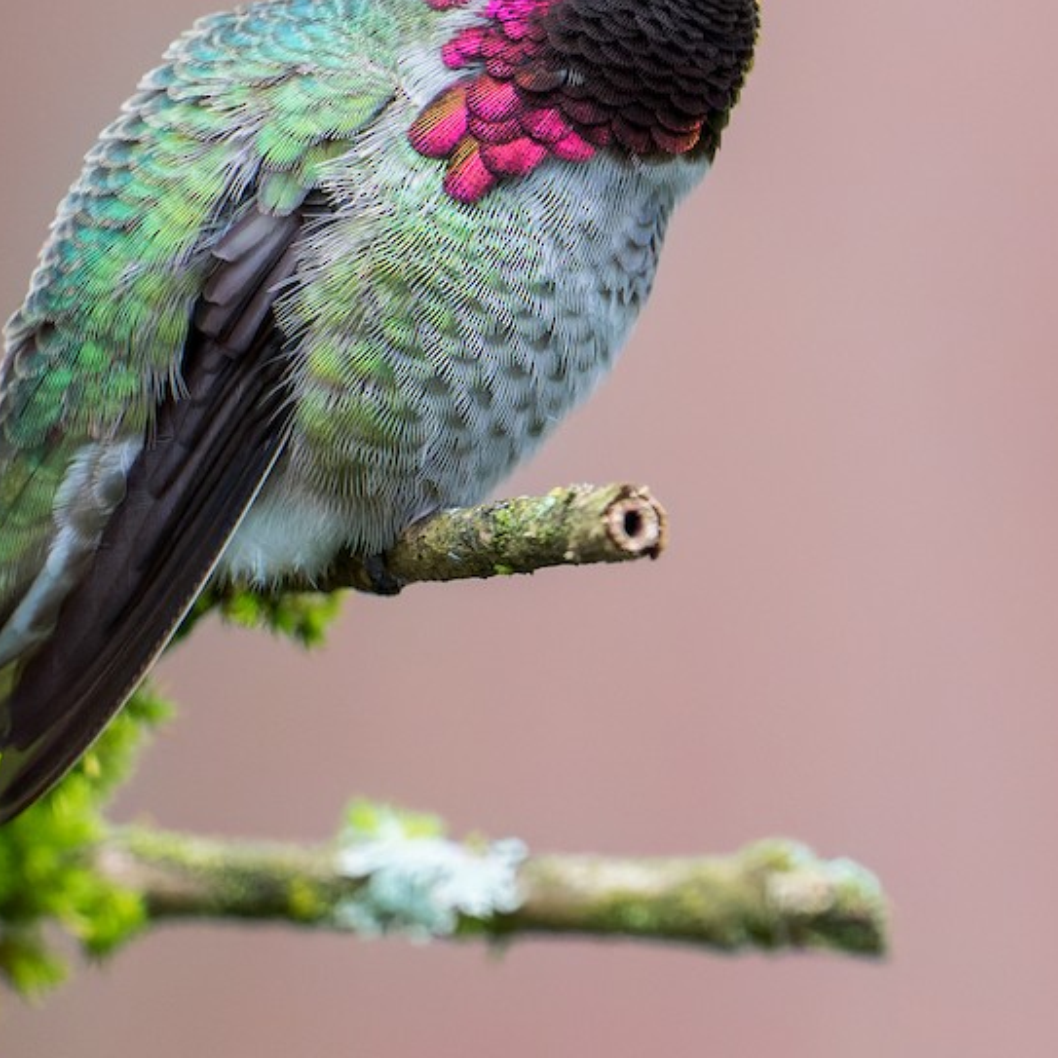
Q: What's the minimum gripper opening that fits around the lichen-covered branch at pixel (x=503, y=889) in centimetres? Answer in JSON.
A: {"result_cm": 0.5}
Q: How far does the camera sit from the hummingbird at pixel (x=341, y=271) in centimetres? Answer in JSON.
A: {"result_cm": 20.1}
